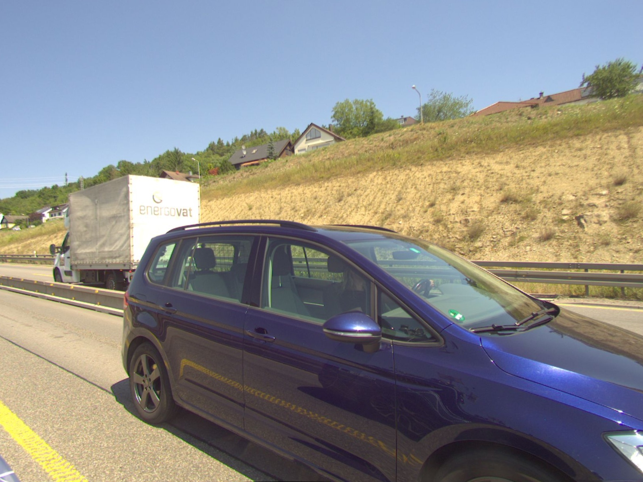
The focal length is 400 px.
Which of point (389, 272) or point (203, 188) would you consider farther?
point (203, 188)

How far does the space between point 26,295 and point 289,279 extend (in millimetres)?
11988

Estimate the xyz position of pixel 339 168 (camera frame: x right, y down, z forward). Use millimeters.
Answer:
(1328, -5277, 30314)

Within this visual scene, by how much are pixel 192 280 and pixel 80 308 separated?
7002 mm

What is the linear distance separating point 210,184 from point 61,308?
4.97 m

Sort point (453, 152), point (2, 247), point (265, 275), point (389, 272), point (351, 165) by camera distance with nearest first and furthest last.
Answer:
1. point (389, 272)
2. point (265, 275)
3. point (453, 152)
4. point (351, 165)
5. point (2, 247)

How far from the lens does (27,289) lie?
12.2 m

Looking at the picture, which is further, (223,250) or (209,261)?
(209,261)

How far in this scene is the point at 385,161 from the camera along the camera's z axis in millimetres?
27874

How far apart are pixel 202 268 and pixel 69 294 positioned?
25.3ft

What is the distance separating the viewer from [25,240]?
5801 cm

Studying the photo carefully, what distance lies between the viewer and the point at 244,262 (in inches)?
108

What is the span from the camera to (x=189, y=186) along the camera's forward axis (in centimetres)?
1100

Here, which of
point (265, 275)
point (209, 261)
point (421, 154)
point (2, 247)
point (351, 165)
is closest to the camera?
point (265, 275)

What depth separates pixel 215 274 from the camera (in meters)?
4.65

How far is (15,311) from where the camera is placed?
915 centimetres

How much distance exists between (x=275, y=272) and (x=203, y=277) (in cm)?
100

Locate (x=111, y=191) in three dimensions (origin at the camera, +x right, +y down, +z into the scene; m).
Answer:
(-5.97, -1.36, 10.98)

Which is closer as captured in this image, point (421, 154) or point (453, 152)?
point (453, 152)

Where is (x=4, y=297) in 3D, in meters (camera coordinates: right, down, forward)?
(-9.84, 1.72, 11.75)

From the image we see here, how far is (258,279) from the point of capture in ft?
13.0

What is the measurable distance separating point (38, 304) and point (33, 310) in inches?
42.2

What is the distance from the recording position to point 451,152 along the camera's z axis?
988 inches
